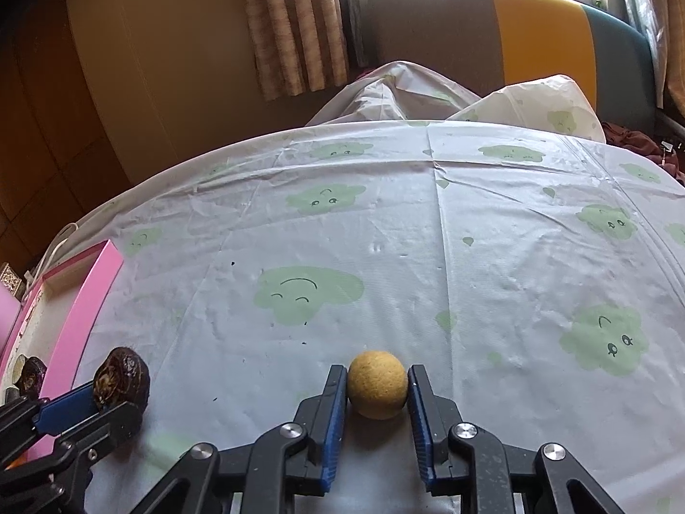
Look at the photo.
From the image, the width of the small tan round fruit at (x=376, y=389) is estimated at 23 mm.
The estimated distance from the small tan round fruit at (x=376, y=389) to the dark round fruit at (x=129, y=385) is 123 mm.
